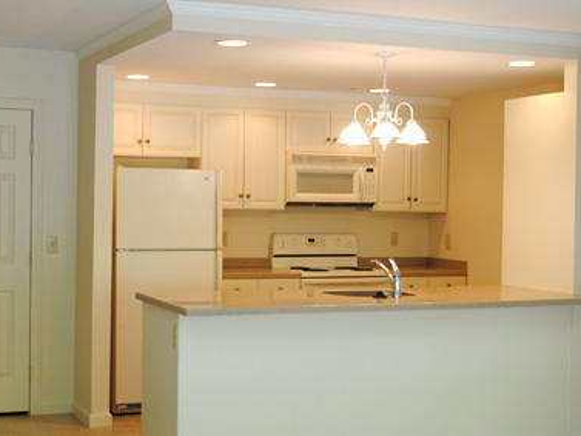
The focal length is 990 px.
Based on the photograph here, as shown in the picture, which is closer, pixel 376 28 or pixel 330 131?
pixel 376 28

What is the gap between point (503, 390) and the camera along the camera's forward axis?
5009 millimetres

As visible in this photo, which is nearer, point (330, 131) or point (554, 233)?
point (554, 233)

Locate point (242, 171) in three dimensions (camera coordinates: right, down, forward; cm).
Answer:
(-33, -32, 680)

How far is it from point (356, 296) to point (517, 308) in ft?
2.69

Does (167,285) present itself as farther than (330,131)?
No

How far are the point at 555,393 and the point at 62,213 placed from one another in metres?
3.03

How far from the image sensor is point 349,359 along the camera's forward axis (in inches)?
184

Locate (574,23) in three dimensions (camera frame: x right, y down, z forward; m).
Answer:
(1.37, -0.94, 4.78)

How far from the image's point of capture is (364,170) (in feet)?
23.3

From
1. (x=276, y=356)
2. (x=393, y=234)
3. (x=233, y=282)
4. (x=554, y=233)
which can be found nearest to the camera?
(x=276, y=356)

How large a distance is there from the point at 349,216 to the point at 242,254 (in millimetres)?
910

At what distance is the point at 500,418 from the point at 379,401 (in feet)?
2.28

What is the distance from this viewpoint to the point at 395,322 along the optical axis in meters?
4.75

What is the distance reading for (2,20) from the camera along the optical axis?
4.92 meters

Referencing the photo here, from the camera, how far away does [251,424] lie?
4.49 metres

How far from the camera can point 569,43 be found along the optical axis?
16.8ft

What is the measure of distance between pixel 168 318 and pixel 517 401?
1.86 m

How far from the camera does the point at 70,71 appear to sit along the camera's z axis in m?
5.93

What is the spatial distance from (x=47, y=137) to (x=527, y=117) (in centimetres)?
281

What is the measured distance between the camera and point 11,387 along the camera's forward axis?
19.4 feet

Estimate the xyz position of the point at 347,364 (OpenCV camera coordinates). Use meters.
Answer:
(0.27, 0.69, 4.67)

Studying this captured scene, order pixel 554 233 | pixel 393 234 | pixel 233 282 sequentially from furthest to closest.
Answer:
pixel 393 234
pixel 233 282
pixel 554 233
